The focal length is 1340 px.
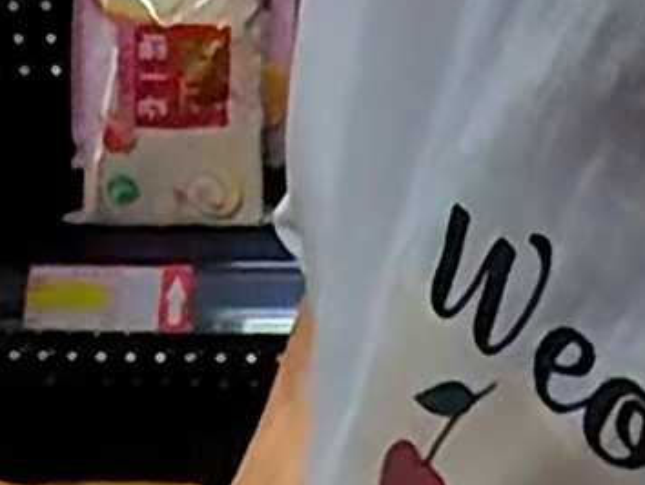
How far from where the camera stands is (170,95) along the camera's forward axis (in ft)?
2.295

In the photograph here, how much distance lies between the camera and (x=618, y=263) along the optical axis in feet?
0.806

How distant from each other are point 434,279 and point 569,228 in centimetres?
4.3

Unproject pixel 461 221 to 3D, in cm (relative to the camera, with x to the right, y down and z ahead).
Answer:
(2.9, -0.4, 28.1)

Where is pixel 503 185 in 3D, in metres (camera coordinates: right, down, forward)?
(0.036, -0.011, 0.269)

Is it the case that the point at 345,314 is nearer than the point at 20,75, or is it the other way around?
the point at 345,314

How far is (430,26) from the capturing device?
11.60 inches

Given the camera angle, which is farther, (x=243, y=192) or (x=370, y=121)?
(x=243, y=192)

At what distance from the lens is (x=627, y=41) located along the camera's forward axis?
0.237 m

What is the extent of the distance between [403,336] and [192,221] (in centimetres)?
43.9

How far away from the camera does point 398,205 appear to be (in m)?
0.305

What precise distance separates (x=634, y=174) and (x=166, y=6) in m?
0.481

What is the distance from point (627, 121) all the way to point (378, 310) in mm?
90

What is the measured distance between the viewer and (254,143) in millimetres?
728

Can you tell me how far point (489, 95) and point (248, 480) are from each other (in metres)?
0.167

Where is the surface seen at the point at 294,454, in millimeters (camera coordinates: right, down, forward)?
(-8, 62, 393)

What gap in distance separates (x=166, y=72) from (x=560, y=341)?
18.41 inches

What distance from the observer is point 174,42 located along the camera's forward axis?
692 millimetres

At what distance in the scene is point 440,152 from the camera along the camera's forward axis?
0.288m

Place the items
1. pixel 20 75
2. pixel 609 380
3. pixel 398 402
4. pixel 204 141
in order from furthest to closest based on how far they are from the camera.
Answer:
pixel 20 75
pixel 204 141
pixel 398 402
pixel 609 380

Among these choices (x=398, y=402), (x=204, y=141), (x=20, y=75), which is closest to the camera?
(x=398, y=402)

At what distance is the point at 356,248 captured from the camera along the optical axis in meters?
0.324

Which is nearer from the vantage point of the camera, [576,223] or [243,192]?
[576,223]
